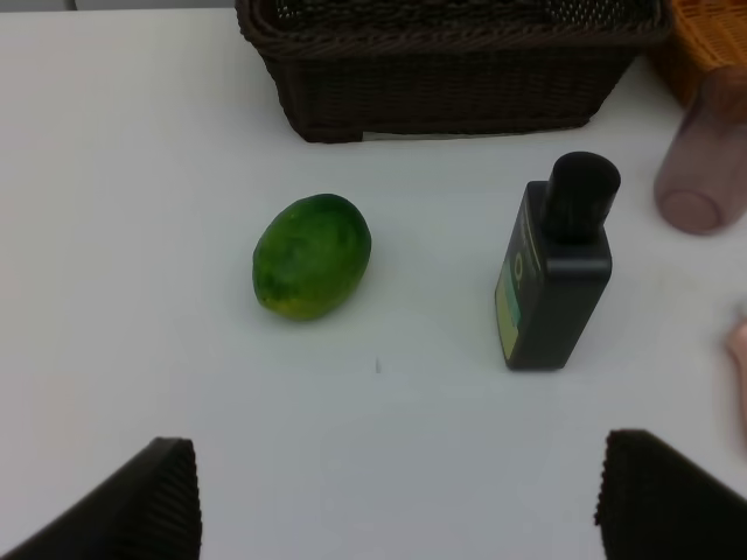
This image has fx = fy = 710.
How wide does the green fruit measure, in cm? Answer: Looks like 6.3 cm.
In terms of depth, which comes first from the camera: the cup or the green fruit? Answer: That's the green fruit.
